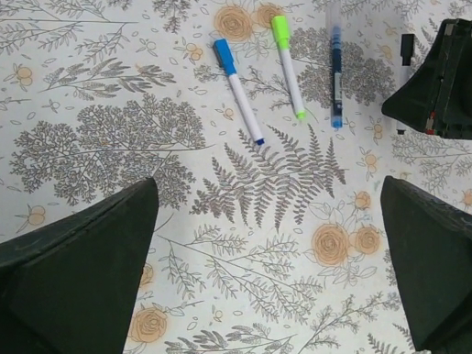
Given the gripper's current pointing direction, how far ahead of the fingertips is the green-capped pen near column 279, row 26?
Around 10 in
